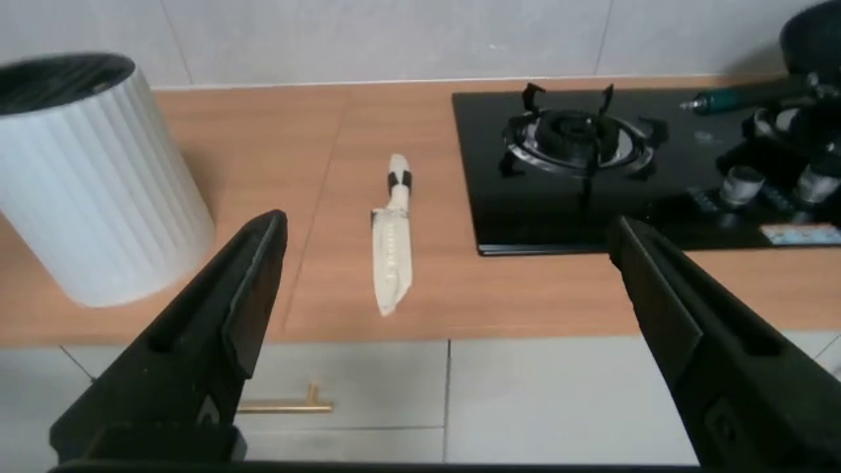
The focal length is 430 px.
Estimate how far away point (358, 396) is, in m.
0.48
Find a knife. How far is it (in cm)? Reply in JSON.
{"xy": [393, 237], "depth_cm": 45.8}
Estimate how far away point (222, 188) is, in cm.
56.1
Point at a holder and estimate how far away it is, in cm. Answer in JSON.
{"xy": [95, 171], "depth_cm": 33.7}
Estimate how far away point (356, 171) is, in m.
0.58
